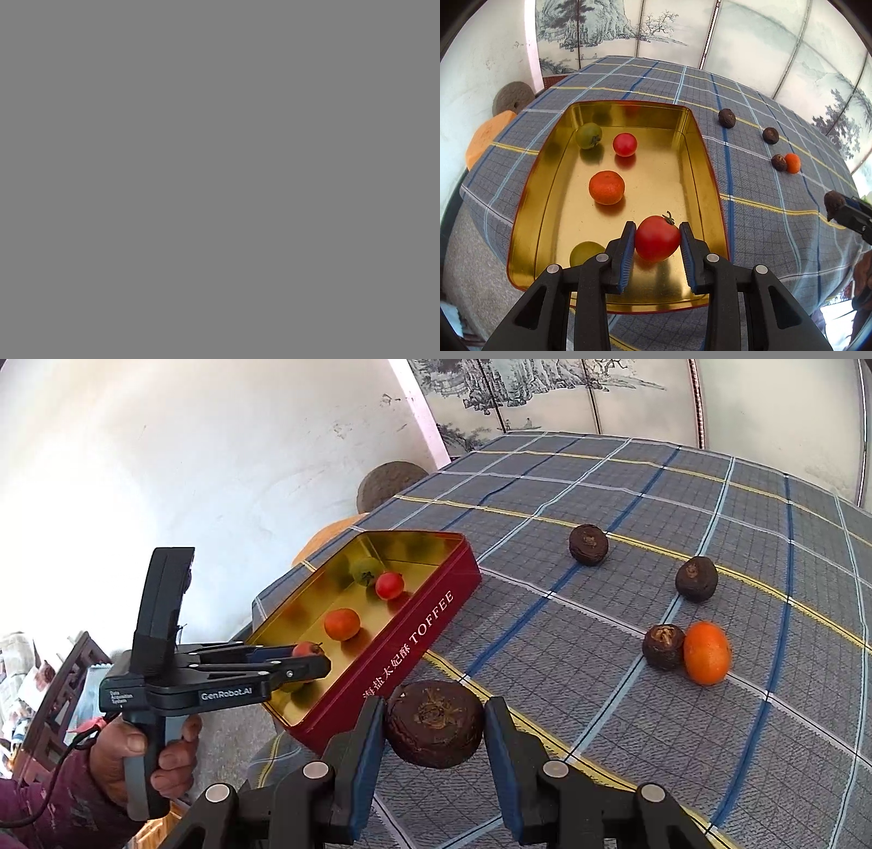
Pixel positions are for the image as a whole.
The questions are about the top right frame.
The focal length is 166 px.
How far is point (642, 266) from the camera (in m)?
0.143
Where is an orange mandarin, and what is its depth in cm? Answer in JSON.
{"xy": [606, 187], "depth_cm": 15.1}
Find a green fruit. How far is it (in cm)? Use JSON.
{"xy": [589, 136], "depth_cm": 19.0}
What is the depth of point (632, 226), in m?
0.109
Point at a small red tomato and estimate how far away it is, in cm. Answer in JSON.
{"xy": [625, 144], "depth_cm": 19.3}
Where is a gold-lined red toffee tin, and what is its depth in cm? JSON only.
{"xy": [691, 151], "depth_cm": 21.0}
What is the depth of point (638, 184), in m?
0.192
